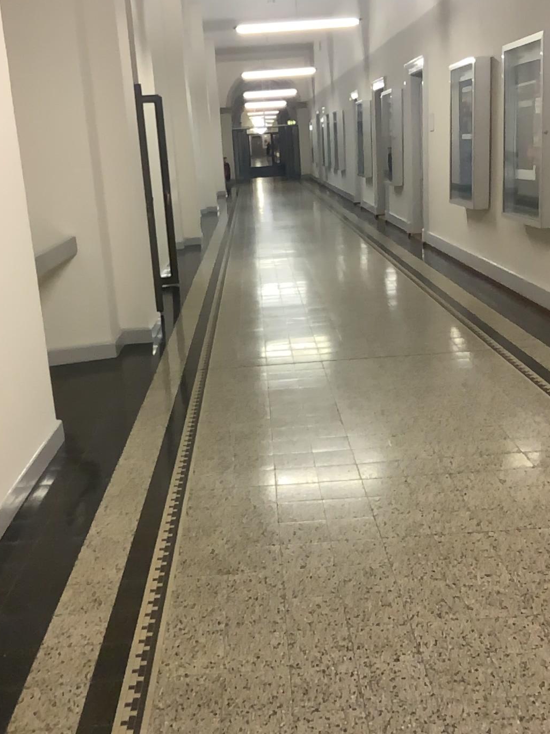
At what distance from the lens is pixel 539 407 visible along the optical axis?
4761 mm

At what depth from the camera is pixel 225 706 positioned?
95.9 inches

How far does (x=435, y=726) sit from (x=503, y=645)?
0.44 meters

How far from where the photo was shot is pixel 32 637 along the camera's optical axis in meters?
2.84

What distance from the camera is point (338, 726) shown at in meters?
2.33

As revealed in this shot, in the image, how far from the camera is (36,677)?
2618 millimetres

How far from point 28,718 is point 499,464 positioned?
2.42m

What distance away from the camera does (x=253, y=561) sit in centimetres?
326

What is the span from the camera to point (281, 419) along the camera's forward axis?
4.85m

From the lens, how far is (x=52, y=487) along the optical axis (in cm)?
408

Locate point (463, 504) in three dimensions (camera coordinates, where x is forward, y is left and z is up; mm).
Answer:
(3634, -789, -574)

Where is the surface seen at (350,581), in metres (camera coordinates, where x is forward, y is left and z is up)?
(3.07, -0.27, -0.76)

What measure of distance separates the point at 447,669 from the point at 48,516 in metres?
1.94

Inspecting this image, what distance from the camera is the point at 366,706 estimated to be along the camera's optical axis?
241 cm

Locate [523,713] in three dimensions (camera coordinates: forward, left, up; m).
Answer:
(2.35, -0.67, -0.93)
